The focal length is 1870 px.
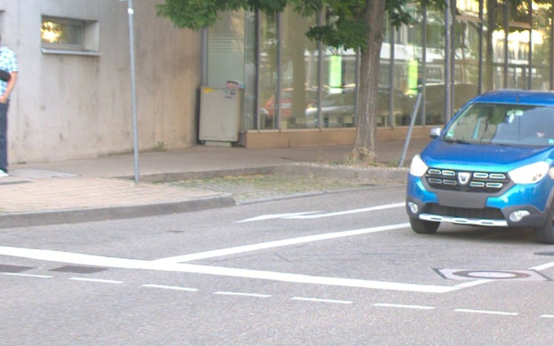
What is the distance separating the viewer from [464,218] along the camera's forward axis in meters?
20.4

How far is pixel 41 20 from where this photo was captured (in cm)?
2724

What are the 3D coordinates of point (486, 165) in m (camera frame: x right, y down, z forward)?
(2.31, -0.09, 20.47)

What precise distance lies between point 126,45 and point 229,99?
572 centimetres

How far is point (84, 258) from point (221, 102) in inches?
700

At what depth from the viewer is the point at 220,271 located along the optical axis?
1744cm

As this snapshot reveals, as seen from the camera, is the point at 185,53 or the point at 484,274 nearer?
the point at 484,274

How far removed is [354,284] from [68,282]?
2.58 metres

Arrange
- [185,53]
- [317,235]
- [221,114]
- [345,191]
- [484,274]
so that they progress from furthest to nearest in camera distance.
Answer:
1. [221,114]
2. [185,53]
3. [345,191]
4. [317,235]
5. [484,274]

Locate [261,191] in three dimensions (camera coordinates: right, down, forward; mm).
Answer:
(-234, 265, 27585)

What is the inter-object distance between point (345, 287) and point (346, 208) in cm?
919

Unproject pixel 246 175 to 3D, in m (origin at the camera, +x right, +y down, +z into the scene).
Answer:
(-0.47, 0.05, 29.02)

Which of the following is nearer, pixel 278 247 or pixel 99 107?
pixel 278 247

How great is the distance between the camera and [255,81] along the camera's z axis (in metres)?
36.2

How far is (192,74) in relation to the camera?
111 feet

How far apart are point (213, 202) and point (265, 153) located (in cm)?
1130

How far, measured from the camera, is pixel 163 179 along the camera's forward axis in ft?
88.5

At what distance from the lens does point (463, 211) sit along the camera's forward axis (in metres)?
20.3

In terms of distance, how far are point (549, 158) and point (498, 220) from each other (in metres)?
0.97

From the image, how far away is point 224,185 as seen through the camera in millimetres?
28130

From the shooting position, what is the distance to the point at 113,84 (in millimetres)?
29706

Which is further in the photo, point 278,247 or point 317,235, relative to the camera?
point 317,235

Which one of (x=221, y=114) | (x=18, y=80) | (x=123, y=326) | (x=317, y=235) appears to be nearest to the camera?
(x=123, y=326)
